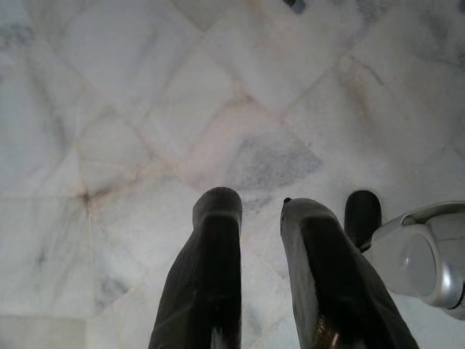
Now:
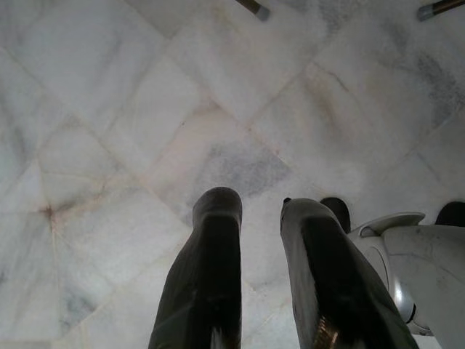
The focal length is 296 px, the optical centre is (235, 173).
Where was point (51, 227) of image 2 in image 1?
[87, 211]
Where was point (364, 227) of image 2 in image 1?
[405, 217]
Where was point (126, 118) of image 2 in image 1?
[160, 109]
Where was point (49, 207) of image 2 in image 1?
[86, 193]
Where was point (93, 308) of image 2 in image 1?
[125, 290]
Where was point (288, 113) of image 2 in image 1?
[320, 106]
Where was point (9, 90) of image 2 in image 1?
[51, 81]
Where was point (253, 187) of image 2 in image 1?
[284, 178]
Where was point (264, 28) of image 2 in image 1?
[299, 21]
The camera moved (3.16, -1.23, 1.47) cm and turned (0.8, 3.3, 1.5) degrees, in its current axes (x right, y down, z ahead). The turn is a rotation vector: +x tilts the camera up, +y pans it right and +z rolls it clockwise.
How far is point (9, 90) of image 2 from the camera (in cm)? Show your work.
In image 1: (51, 81)
Lens distortion: small
With the camera's turn undone = (51, 81) rotated by (-0.8, -3.3, -1.5) degrees = (25, 87)
Shift in x = 25 - 9 = 16 px
Pixels from centre = 25 - 235 = -210 px
Depth = (focal length × move right - pixels from centre × move ahead) / shift = (296 × 3.16 - (-210) × 1.47) / 16 = (935.36 - (-308.7)) / 16 = 1244.06 / 16 = 77.8 cm
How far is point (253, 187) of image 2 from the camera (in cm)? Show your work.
In image 1: (284, 178)
Lens distortion: small
With the camera's turn undone = (284, 178) rotated by (-0.8, -3.3, -1.5) degrees = (267, 181)
Shift in x = 267 - 253 = 14 px
Pixels from centre = 267 - 235 = 32 px
Depth = (focal length × move right - pixels from centre × move ahead) / shift = (296 × 3.16 - 32 × 1.47) / 14 = (935.36 - 47.04) / 14 = 888.32 / 14 = 63.5 cm
